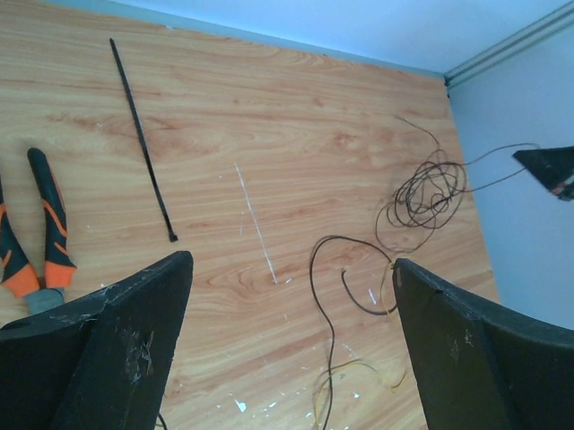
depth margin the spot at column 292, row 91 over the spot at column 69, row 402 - 18.5 inches
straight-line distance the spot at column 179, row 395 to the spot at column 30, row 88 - 13.8 inches
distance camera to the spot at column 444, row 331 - 3.8 inches
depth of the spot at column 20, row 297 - 11.9 inches
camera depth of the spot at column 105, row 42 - 15.6 inches
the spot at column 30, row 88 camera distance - 13.7 inches
